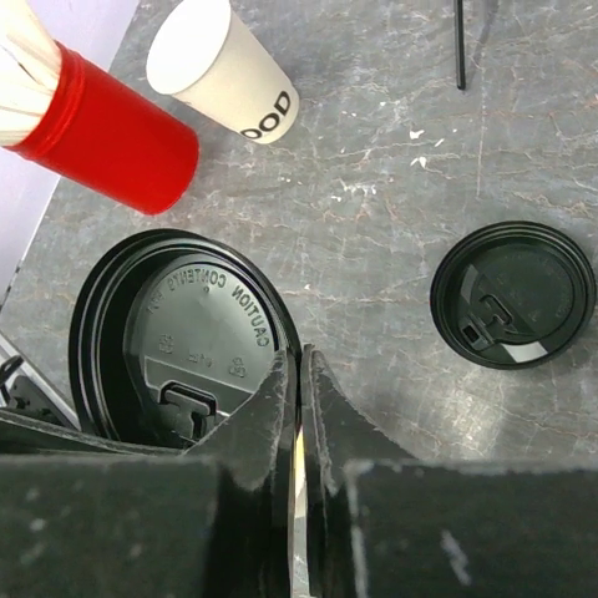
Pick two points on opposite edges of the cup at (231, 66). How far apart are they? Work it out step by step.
True size ≈ 12.7 cm
Endpoints: (159, 29), (298, 101)
Apparent size = √((298 - 159)² + (101 - 29)²) = 157 px
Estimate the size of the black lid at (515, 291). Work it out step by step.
True size ≈ 9.1 cm
Endpoints: (456, 351), (569, 238)
Apparent size = √((569 - 456)² + (351 - 238)²) = 160 px
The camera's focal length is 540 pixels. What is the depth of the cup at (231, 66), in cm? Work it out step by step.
Depth = focal length × true size / apparent size = 540 × 12.7 / 157 = 43.7 cm
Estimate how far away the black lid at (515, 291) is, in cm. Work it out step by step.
Depth = focal length × true size / apparent size = 540 × 9.1 / 160 = 30.7 cm
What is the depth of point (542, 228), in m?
0.318
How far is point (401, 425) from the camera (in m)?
0.352
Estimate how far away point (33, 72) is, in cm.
42.2
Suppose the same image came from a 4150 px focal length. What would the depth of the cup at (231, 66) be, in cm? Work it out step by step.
Depth = focal length × true size / apparent size = 4150 × 12.7 / 157 = 335.7 cm
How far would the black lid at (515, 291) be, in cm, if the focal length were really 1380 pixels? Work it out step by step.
Depth = focal length × true size / apparent size = 1380 × 9.1 / 160 = 78.5 cm
